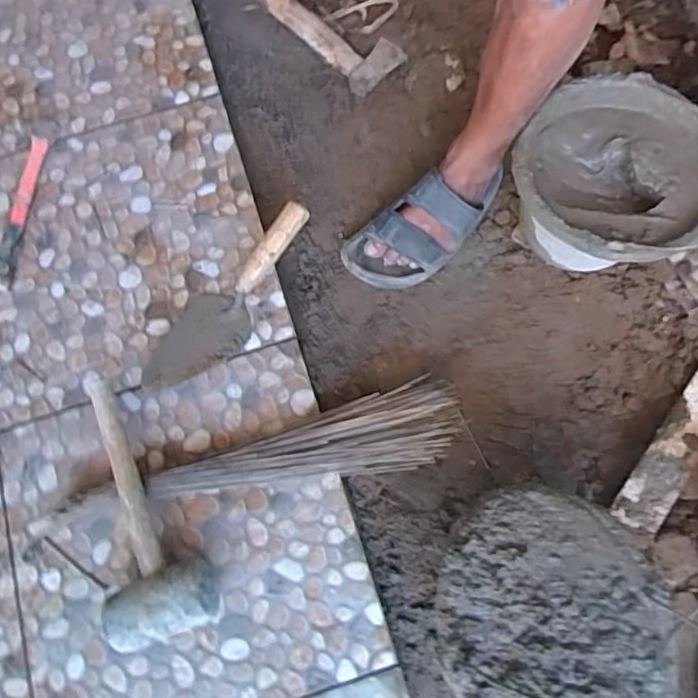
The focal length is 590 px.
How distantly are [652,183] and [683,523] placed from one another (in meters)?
0.41

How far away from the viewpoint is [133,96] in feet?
2.88

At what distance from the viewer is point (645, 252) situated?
0.65 meters

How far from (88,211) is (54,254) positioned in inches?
2.98

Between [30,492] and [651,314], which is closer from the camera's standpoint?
[30,492]

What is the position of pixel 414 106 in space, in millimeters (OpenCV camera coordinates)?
(99, -366, 888)

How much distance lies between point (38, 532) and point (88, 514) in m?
0.07

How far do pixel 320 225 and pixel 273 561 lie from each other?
453mm

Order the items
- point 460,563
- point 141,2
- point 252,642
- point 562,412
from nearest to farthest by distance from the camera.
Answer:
point 460,563 < point 252,642 < point 562,412 < point 141,2

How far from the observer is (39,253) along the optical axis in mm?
810

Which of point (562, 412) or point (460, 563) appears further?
point (562, 412)

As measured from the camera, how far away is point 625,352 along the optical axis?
807 millimetres

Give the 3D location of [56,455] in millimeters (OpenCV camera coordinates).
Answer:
(-366, 133, 737)

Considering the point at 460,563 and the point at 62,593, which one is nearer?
the point at 460,563

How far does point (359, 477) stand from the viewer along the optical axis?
0.74m

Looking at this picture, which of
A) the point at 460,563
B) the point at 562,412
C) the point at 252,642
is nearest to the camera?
the point at 460,563

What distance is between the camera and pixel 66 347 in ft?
2.54

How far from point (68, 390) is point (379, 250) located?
1.470 ft

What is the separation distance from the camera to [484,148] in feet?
2.34

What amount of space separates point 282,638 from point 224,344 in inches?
14.06

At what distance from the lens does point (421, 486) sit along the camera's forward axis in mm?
744

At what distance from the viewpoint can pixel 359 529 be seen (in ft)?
2.35

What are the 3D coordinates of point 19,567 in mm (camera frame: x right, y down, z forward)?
(-394, 261, 705)
